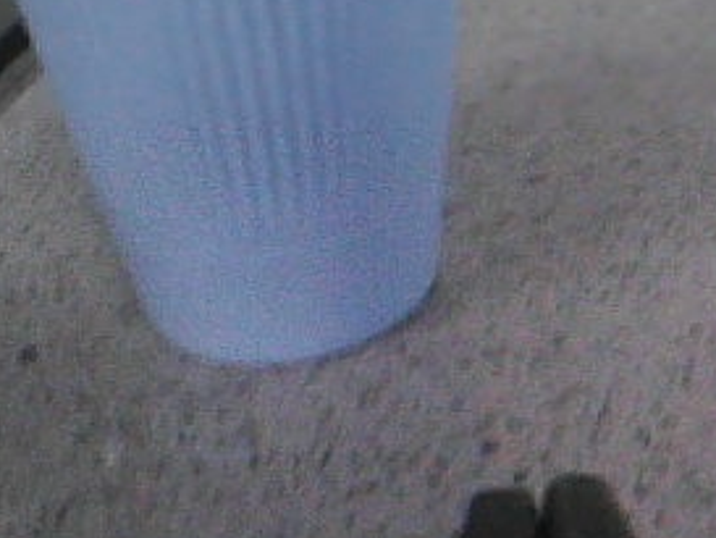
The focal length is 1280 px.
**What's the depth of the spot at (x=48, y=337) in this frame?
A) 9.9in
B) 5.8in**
A)

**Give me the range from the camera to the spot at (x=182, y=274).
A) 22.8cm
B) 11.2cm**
A)

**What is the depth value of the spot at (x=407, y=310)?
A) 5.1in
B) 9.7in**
B)

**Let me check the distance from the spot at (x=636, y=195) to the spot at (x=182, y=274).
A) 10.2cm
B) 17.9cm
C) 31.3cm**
A)

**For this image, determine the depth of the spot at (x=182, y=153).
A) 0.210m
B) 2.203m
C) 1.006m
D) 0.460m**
A)

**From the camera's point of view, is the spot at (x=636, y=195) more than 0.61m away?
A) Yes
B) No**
B)

